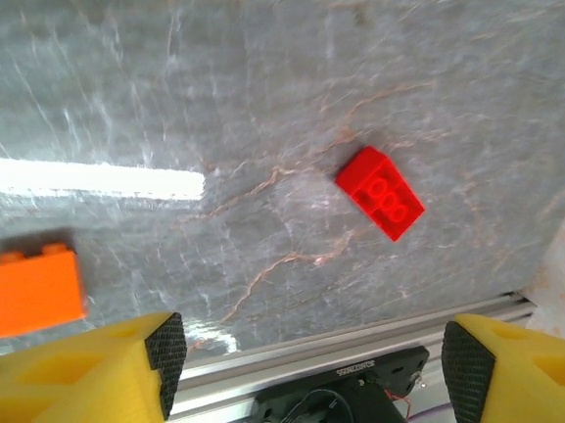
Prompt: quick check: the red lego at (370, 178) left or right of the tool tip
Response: With the gripper as reference, the red lego at (370, 178) sits to the right.

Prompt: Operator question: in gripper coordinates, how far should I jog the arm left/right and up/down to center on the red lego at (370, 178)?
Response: To line the gripper up with the red lego at (370, 178) in its own frame, it should move 1.3 in right and 0.8 in down.

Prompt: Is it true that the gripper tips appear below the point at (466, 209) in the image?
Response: Yes.

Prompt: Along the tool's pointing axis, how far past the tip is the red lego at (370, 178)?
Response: The along-axis distance from the fingertips to the red lego at (370, 178) works out to 5.4 in.

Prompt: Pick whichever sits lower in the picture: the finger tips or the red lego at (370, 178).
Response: In the picture, the finger tips appear lower than the red lego at (370, 178).

